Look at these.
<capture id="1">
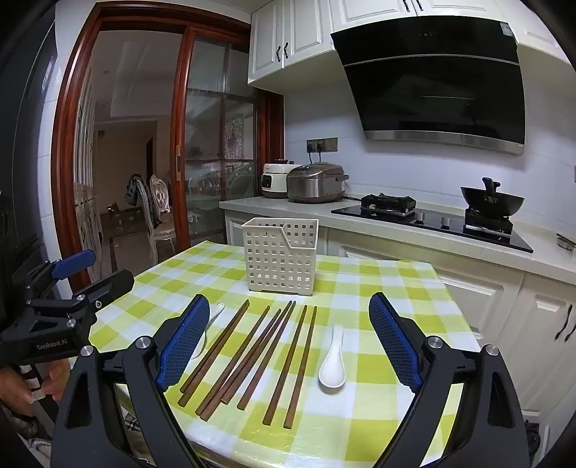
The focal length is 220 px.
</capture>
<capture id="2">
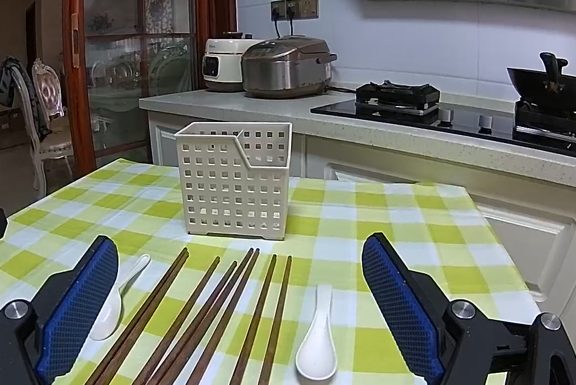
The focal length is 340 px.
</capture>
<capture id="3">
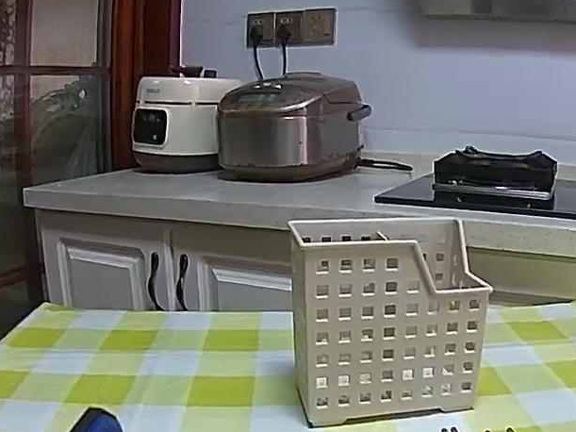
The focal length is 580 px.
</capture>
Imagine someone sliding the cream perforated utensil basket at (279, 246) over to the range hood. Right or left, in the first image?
right
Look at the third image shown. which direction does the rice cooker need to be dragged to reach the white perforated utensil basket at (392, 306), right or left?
right
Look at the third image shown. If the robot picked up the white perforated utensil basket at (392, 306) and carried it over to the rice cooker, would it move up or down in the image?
up
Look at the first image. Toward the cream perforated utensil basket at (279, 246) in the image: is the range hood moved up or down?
down
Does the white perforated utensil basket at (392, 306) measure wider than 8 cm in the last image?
yes
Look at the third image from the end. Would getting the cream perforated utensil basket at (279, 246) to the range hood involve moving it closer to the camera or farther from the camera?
farther
